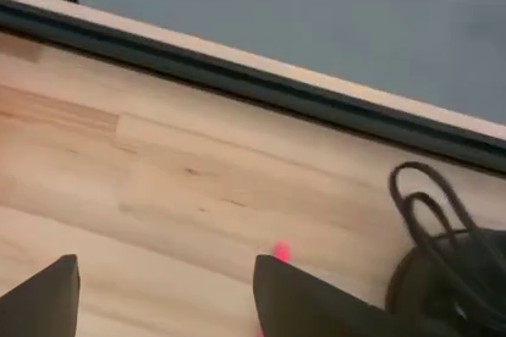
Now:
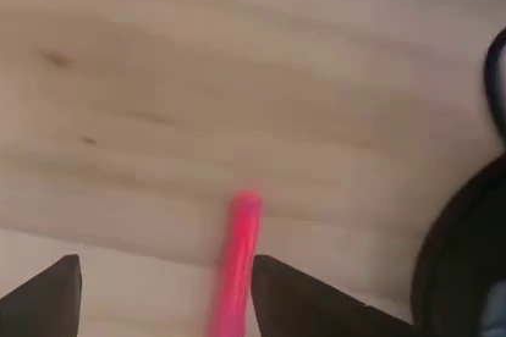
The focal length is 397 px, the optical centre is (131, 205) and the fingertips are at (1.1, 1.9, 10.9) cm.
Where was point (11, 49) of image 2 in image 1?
[171, 165]
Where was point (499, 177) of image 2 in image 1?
[415, 255]
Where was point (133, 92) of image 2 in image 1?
[226, 189]
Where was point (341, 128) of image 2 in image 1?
[332, 217]
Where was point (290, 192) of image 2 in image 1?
[306, 247]
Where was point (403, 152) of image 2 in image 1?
[366, 233]
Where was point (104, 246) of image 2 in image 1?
[204, 267]
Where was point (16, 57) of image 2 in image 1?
[172, 169]
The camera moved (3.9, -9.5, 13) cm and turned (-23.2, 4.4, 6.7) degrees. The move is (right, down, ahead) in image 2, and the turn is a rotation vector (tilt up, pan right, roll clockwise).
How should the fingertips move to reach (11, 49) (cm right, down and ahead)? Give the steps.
Match in image 1: (171, 165)
Lens distortion: small
With the camera's turn undone = (171, 165) rotated by (23.2, -4.4, -6.7) degrees = (127, -17)
Shift in x = 127 - 11 = 116 px
Pixels from centre = 127 - 131 = -4 px
Depth = (focal length * move right - pixels from centre * move ahead) / shift = (397 * 3.9 - (-4) * 13) / 116 = (1548.3 - (-52)) / 116 = 1600.3 / 116 = 13.8 cm
Right of the camera = (x - centre x) * depth / focal length = (11 - 131) * 13.8 / 397 = -4.2 cm
Down from the camera = (y - centre y) * depth / focal length = (49 - 205) * 13.8 / 397 = -5.4 cm
Offset = (right, down, depth) - fingertips = (-4.2, -5.4, 13.8) - (1.1, 1.9, 10.9) = (-5.3, -7.3, 2.9) cm
Between the fingers? no
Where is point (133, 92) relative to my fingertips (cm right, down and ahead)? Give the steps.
Match in image 1: (226, 189)
Lens distortion: small
With the camera's turn undone = (226, 189) rotated by (23.2, -4.4, -6.7) degrees = (190, 7)
Shift in y = 7 - 92 = -85 px
Pixels from centre = 7 - 205 = -198 px
Depth = (focal length * move down - pixels from centre * move ahead) / shift = (397 * (-9.5) - (-198) * 13) / (-85) = (-3771.5 - (-2574)) / (-85) = -1197.5 / (-85) = 14.1 cm
Right of the camera = (x - centre x) * depth / focal length = (133 - 131) * 14.1 / 397 = 0.1 cm
Down from the camera = (y - centre y) * depth / focal length = (92 - 205) * 14.1 / 397 = -4.0 cm
Offset = (right, down, depth) - fingertips = (0.1, -4.0, 14.1) - (1.1, 1.9, 10.9) = (-1.0, -5.9, 3.2) cm
Between the fingers? no
